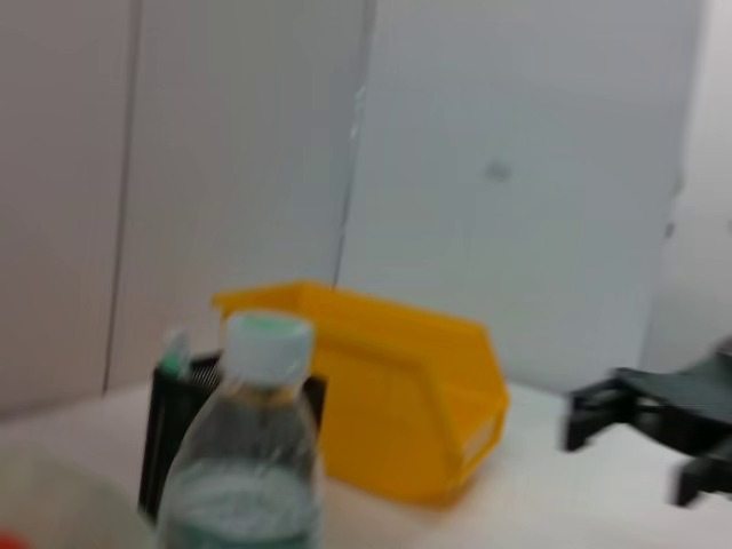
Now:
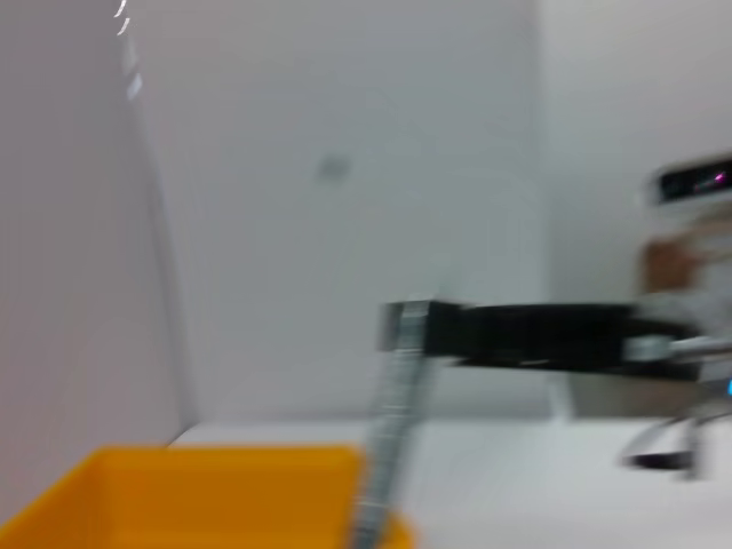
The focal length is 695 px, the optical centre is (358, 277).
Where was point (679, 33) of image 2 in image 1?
out of view
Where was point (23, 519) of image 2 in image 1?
[243, 293]
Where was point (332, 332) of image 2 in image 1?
[447, 302]
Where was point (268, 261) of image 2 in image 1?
[416, 230]
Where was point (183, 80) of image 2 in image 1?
[404, 75]
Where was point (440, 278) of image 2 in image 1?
[550, 284]
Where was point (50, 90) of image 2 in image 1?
[320, 48]
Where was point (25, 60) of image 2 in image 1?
[314, 21]
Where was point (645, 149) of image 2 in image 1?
out of view
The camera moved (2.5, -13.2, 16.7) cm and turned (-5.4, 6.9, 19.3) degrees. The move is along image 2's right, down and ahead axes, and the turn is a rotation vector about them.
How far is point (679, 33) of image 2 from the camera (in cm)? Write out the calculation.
Same point in image 1: out of view, so can't triangulate
Depth ≈ 212.3 cm
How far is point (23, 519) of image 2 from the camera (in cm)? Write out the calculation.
Same point in image 1: (243, 293)
Lens distortion: small
Without the rotation = (243, 293) rotated by (5.4, -6.9, -19.3) degrees = (158, 281)
Parallax in y = 281 - 519 = -238 px
Pixels from centre = 281 - 277 = 4 px
Depth = (focal length * move down - pixels from centre * move ahead) / parallax = (695 * (-13.2) - 4 * 16.7) / (-238) = (-9174 - 66.8) / (-238) = -9240.8 / (-238) = 38.8 cm
